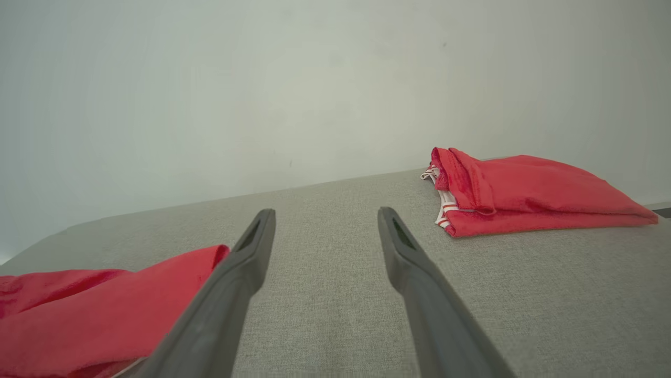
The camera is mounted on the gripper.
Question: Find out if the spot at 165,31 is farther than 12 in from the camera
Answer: yep

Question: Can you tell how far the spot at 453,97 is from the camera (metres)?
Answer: 0.56 m

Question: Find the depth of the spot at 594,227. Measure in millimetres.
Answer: 259 mm

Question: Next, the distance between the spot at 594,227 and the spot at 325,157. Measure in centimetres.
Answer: 51 cm

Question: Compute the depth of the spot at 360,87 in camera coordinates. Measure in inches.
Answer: 22 in

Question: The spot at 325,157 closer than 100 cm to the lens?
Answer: yep

